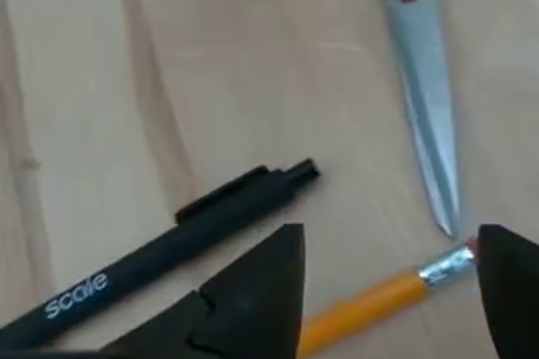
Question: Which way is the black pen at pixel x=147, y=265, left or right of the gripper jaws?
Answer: The answer is left.

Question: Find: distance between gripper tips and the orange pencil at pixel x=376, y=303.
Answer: 3.3 cm, roughly.

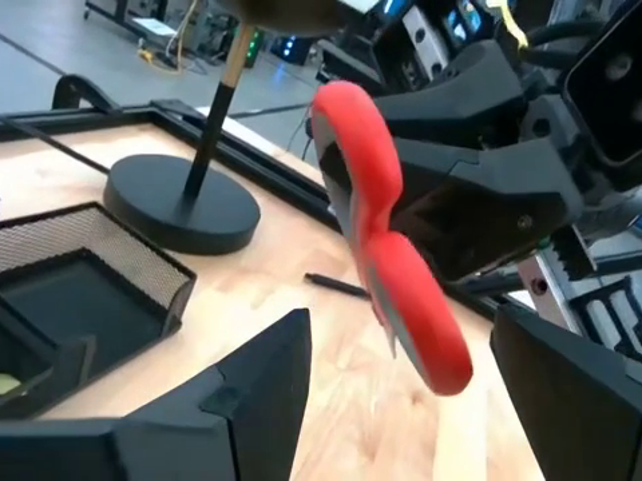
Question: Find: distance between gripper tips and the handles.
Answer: 2.9 cm, roughly.

